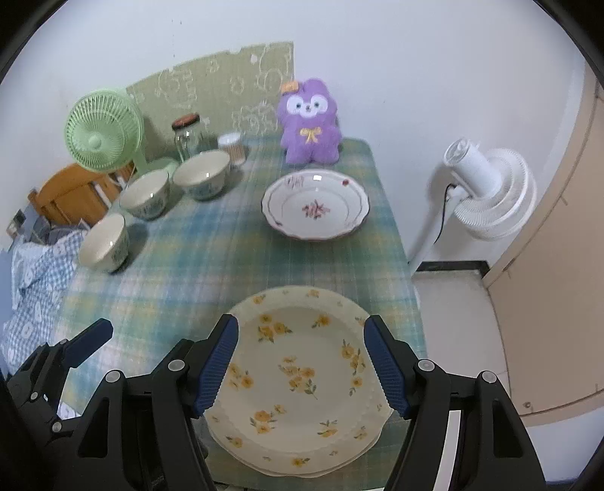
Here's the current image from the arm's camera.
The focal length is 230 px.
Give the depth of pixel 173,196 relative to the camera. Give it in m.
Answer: I'd estimate 0.468 m.
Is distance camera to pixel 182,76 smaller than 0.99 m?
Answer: yep
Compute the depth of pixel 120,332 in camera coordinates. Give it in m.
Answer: About 0.279 m.
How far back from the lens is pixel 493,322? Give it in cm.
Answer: About 90.1 cm from the camera.
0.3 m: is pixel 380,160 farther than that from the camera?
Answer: yep
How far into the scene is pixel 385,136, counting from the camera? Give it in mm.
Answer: It's roughly 560 mm from the lens.
